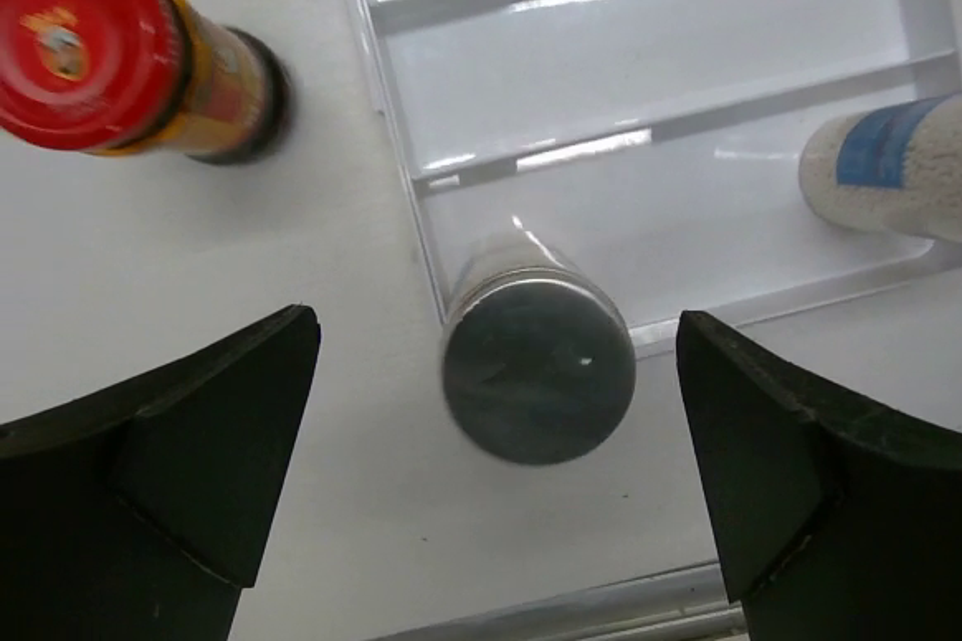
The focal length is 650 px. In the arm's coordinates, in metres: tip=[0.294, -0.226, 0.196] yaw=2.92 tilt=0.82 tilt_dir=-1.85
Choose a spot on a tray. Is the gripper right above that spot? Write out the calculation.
Tray: pixel (612, 37)
Where the gripper would land: (490, 300)
Offset right in the picture ≈ 0.063 m
Offset up in the picture ≈ 0.111 m
Picture right, in the arm's axes = (cos(yaw), sin(yaw)) = (cos(2.92), sin(2.92)) = (-0.976, 0.220)
Picture up, in the arm's axes = (-sin(yaw), cos(yaw)) = (-0.220, -0.976)
Move = offset right × picture right + offset up × picture up = 0.063 × (-0.976, 0.220) + 0.111 × (-0.220, -0.976) = (-0.086, -0.094) m
Target = tip + move = (0.294, -0.226) + (-0.086, -0.094) = (0.208, -0.320) m
Distance to move = √((-0.086)² + (-0.094)²) = 0.127 m
Lined up (within 0.02 m)? 0.127 ≥ 0.02, so no
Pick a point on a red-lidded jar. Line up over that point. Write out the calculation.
Red-lidded jar: pixel (116, 70)
Where the gripper would land: (490, 300)
Offset right in the picture ≈ -0.114 m
Offset up in the picture ≈ 0.068 m
Picture right, in the arm's axes = (cos(yaw), sin(yaw)) = (cos(2.92), sin(2.92)) = (-0.976, 0.220)
Picture up, in the arm's axes = (-sin(yaw), cos(yaw)) = (-0.220, -0.976)
Move = offset right × picture right + offset up × picture up = -0.114 × (-0.976, 0.220) + 0.068 × (-0.220, -0.976) = (0.096, -0.091) m
Target = tip + move = (0.294, -0.226) + (0.096, -0.091) = (0.390, -0.317) m
Distance to move = √(0.096² + (-0.091)²) = 0.132 m
Lined up already (within 0.02 m)? 0.132 ≥ 0.02, so no
